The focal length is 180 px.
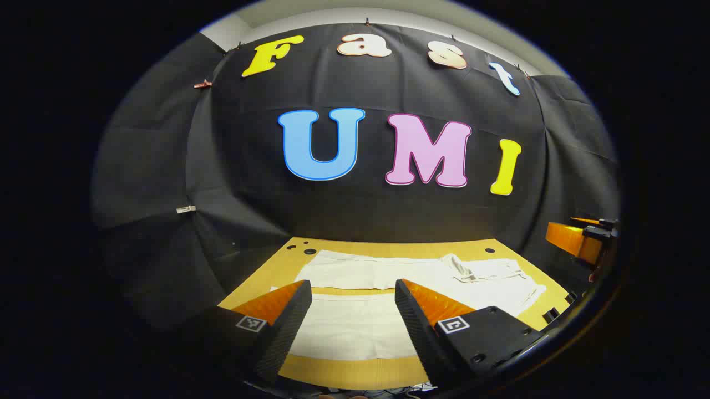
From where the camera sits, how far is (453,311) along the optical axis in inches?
3.22

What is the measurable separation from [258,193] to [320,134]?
40.4 centimetres

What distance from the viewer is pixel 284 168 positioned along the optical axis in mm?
663

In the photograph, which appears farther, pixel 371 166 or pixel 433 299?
pixel 371 166

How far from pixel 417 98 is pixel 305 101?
0.427m

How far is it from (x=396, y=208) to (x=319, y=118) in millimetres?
505

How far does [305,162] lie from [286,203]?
0.236m

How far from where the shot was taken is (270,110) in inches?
22.20

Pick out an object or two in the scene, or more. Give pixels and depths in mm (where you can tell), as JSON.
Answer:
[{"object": "waist", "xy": [513, 282]}, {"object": "wooden table", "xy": [355, 372]}, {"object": "drawstring", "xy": [459, 267], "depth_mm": 537}]

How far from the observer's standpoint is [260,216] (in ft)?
2.557

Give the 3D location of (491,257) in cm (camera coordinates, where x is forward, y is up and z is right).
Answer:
(59.7, -28.4, 62.5)

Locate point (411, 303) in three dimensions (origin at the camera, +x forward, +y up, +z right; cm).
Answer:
(10.3, -8.2, 4.0)

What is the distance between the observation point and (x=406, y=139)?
23.36 inches

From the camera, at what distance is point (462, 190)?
0.659m

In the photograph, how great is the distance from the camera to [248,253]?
0.771 metres

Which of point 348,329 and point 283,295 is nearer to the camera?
point 283,295

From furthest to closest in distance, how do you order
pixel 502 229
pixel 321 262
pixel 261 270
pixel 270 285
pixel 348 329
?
pixel 502 229
pixel 321 262
pixel 261 270
pixel 270 285
pixel 348 329

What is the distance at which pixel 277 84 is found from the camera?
51.8 cm
